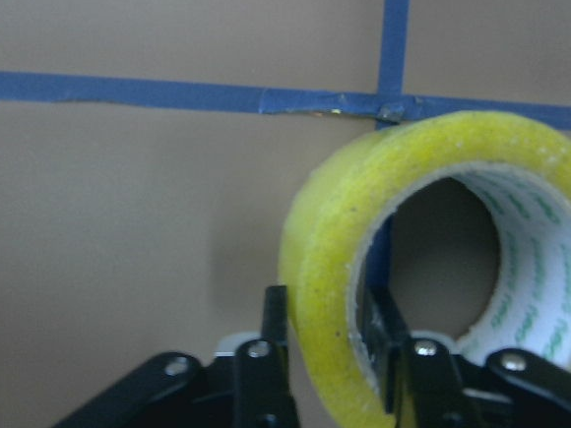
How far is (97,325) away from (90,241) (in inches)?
1.26

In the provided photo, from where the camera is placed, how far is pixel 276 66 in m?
0.172

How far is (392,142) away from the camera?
131 millimetres

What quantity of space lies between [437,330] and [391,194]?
90 mm

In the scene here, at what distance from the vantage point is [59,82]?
0.535 feet

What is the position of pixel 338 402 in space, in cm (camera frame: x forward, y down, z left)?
(13.4, 5.5, -1.5)

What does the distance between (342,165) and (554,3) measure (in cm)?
12.1

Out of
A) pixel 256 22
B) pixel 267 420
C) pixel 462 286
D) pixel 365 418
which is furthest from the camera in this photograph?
pixel 462 286

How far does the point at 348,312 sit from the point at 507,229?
8.4cm

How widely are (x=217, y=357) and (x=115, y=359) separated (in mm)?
83

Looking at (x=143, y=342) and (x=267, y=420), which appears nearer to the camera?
(x=267, y=420)

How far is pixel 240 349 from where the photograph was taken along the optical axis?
0.112 m

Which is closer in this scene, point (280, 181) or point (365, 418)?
point (365, 418)

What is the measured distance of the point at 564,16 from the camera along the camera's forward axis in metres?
0.185

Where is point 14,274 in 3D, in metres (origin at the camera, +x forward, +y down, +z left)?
(0.169, 0.022, 0.098)

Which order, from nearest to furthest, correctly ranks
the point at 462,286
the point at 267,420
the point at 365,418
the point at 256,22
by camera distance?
the point at 267,420 < the point at 365,418 < the point at 256,22 < the point at 462,286

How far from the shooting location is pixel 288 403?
8.6cm

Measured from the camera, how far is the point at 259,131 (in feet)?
0.572

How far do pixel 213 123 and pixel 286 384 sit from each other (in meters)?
0.107

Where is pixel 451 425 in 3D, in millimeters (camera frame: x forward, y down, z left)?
(79, 37, -29)

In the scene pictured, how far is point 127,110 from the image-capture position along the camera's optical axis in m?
0.168

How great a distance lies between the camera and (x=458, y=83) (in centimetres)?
18.2
